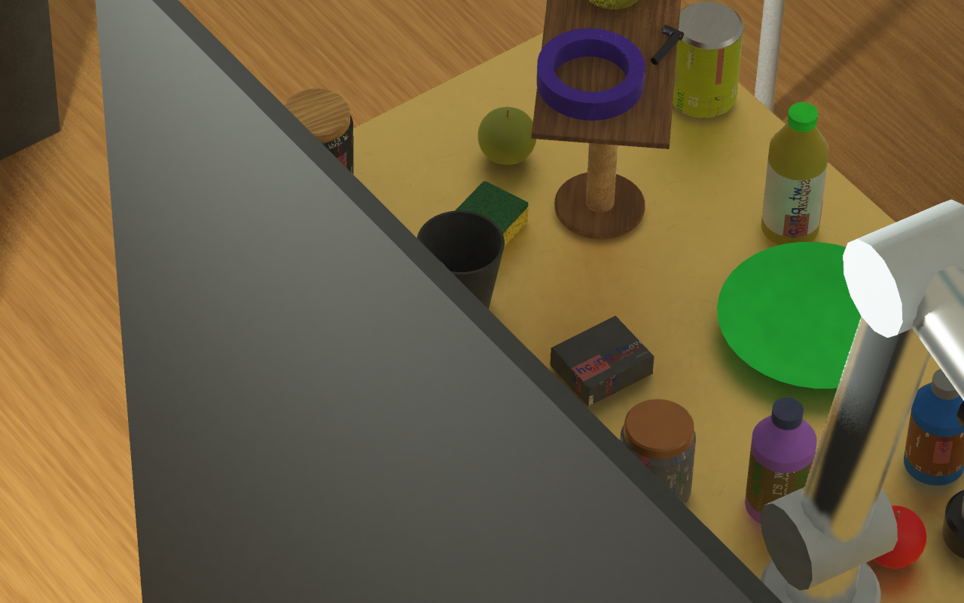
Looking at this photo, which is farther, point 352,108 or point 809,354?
point 352,108

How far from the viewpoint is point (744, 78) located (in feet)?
17.287

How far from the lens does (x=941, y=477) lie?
12.059 ft

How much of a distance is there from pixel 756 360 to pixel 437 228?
1.151 feet

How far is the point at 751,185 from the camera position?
3.961 m

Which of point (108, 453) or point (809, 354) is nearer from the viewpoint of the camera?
point (809, 354)

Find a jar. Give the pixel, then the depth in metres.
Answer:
[663, 442], 3.583 metres

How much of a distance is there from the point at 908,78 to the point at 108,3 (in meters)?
1.918

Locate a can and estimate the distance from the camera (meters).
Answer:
(708, 59), 3.959 meters

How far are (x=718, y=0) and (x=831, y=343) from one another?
1.644 m

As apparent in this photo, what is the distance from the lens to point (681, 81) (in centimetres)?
399.7

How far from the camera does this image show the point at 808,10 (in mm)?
5367

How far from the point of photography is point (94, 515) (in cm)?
471.0

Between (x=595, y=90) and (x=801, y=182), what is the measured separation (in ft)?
0.826

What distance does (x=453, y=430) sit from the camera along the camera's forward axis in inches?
133.53

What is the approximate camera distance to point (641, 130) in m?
3.694

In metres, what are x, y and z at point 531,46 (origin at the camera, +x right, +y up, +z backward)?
(0.054, 0.280, -4.100)

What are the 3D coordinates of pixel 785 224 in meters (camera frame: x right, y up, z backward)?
(0.316, 0.079, -3.878)

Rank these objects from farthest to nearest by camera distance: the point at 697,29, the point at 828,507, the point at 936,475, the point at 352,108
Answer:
the point at 352,108 → the point at 697,29 → the point at 936,475 → the point at 828,507
